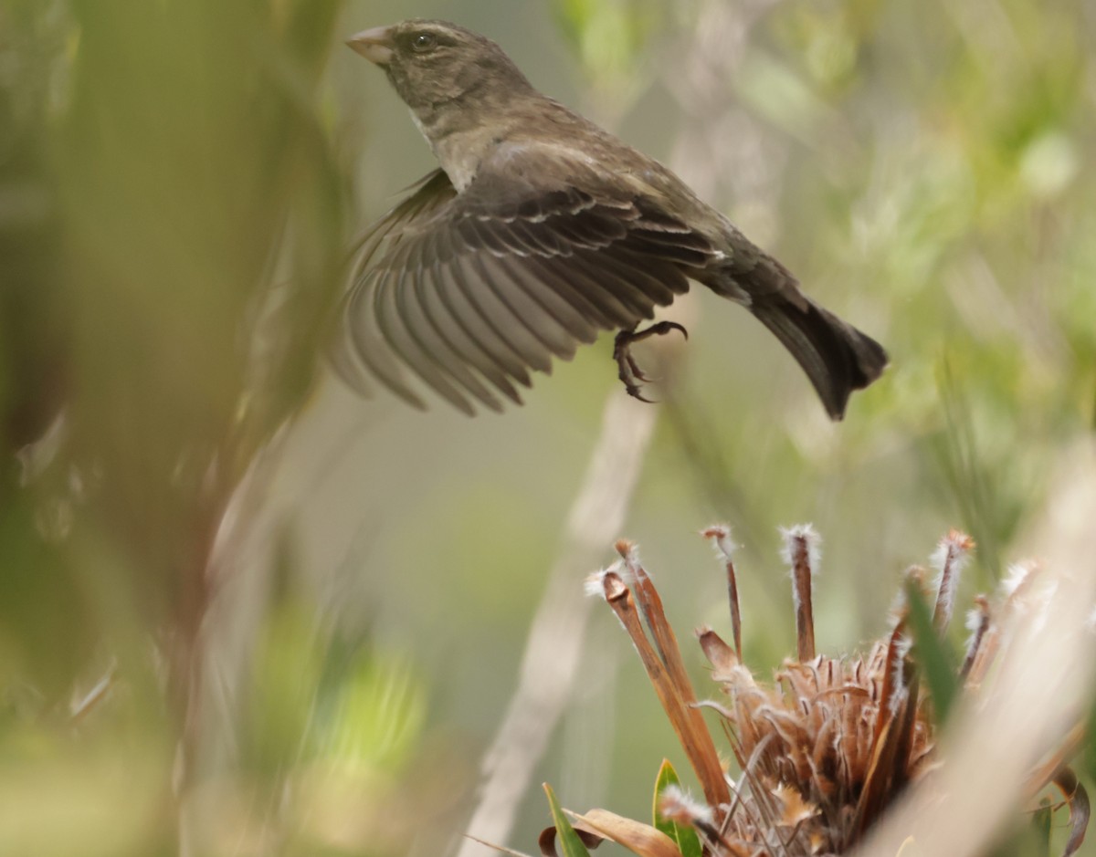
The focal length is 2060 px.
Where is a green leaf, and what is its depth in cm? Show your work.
Pixel: (932, 653)
Edges: (910, 580), (946, 719)
Size in the image = sqrt((946 - 910)**2 + (719 - 580)**2) = 144 px
Real size ~ 3.2 cm
Distance = focal length * real size / size in the image = 2060 * 3.2 / 144 = 45.8 cm
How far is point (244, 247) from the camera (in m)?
0.424
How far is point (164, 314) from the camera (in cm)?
42.3
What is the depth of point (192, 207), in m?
0.420
